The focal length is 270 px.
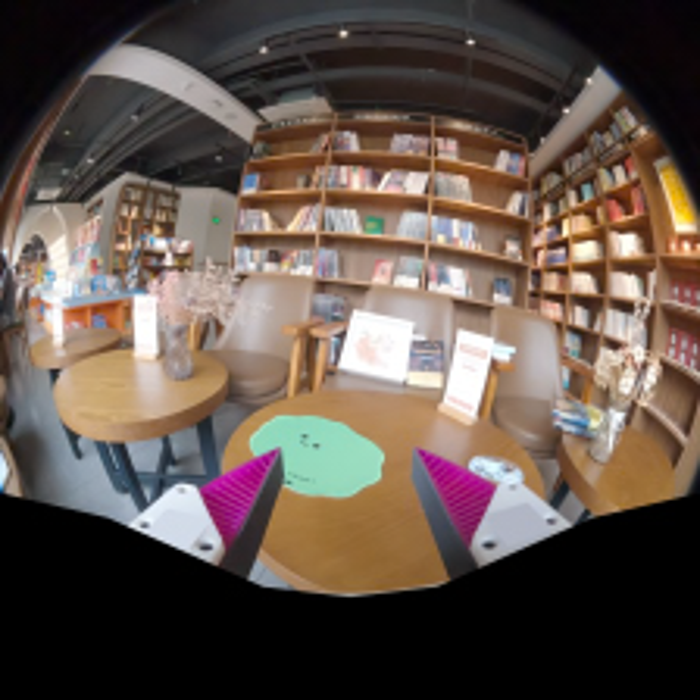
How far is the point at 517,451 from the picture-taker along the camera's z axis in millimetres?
487

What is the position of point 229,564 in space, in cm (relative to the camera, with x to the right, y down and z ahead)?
(-3.9, 7.0, 6.0)

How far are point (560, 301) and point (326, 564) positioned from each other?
3901 mm

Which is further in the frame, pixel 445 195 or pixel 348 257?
pixel 348 257

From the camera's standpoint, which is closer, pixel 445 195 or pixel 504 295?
pixel 445 195

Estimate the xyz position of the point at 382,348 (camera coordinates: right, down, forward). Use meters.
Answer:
(0.147, -0.002, 1.223)

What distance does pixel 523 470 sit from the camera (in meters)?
0.418

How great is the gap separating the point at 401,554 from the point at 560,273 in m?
3.870

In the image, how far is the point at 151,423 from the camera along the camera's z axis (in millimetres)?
425

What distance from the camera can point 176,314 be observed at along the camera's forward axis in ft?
1.911

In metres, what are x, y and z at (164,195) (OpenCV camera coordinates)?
(-3.758, -3.099, 3.843)

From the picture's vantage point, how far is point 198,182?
409.1 centimetres

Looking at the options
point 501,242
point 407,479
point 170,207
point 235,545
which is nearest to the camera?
point 235,545

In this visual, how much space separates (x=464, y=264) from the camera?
211.9cm

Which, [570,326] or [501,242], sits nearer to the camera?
[501,242]

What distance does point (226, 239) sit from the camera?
16.669 ft

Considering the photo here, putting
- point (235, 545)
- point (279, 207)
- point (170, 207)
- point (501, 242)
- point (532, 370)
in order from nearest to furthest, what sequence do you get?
point (235, 545) → point (532, 370) → point (501, 242) → point (279, 207) → point (170, 207)

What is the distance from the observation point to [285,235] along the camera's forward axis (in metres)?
2.277

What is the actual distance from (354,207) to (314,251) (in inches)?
21.98

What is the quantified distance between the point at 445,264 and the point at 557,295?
2.069 m

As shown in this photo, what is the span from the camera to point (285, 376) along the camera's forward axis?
1105mm

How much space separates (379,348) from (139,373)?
0.966 metres

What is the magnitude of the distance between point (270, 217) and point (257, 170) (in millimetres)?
634
